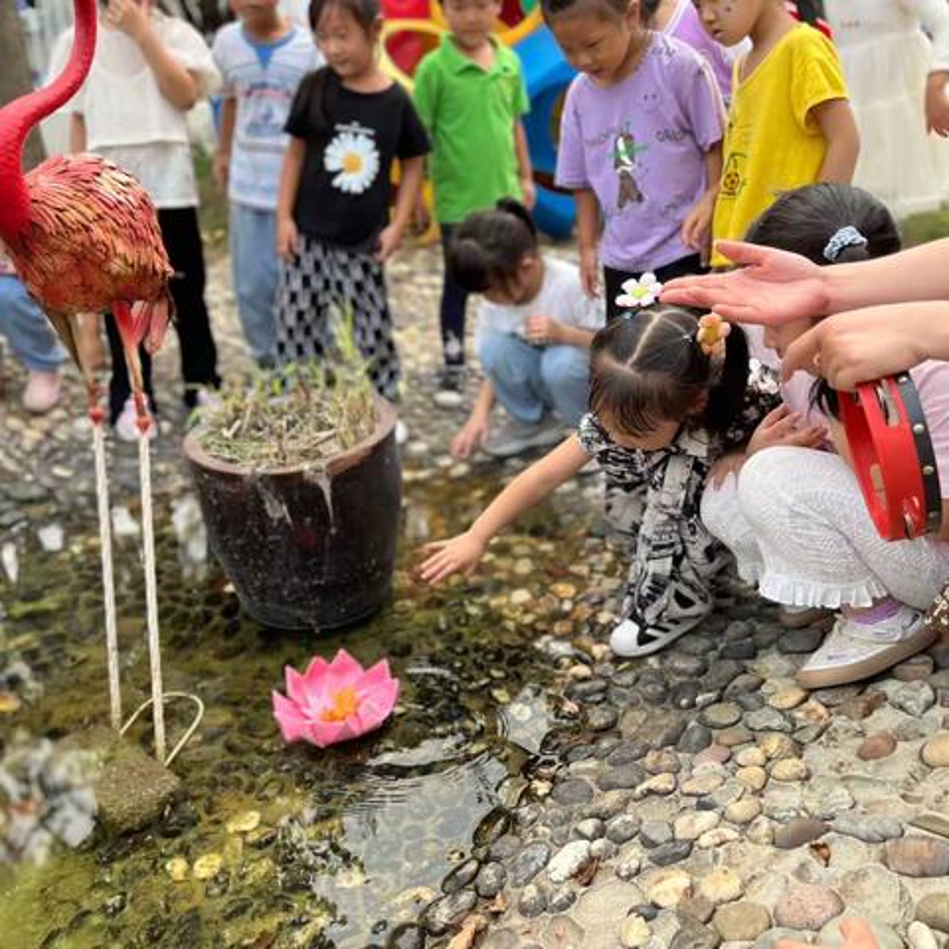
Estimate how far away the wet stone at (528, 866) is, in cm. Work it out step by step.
Edges: (512, 880), (548, 845)
Physical size ≈ 9.2 cm
Size in pixels = √((548 − 512)² + (880 − 845)²) = 50 px
Focal length ≈ 1130 px
Depth = focal length × physical size / size in pixels = 1130 × 9.2 / 50 = 207.9 cm
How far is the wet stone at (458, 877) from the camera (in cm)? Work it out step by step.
Edges: (440, 888), (480, 863)
Physical size ≈ 8.7 cm
Size in pixels = √((480 − 440)² + (888 − 863)²) = 47 px
Depth = focal length × physical size / size in pixels = 1130 × 8.7 / 47 = 209.2 cm
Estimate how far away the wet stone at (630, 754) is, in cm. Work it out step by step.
Edges: (607, 759), (648, 746)
Physical size ≈ 8.9 cm
Size in pixels = √((648 − 607)² + (759 − 746)²) = 43 px
Depth = focal length × physical size / size in pixels = 1130 × 8.9 / 43 = 233.9 cm
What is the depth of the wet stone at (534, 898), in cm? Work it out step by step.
Edges: (532, 883), (532, 917)
Physical size ≈ 5.8 cm
Size in pixels = 917 − 883 = 34 px
Depth = focal length × physical size / size in pixels = 1130 × 5.8 / 34 = 192.8 cm
